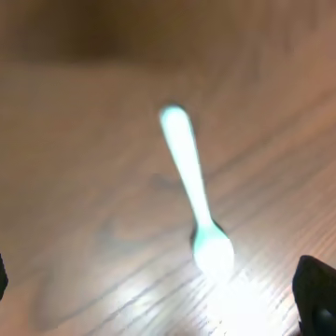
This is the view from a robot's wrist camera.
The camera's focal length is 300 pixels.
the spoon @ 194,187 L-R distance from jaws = 4.2 cm to the right
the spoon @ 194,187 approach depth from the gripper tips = 16.0 cm
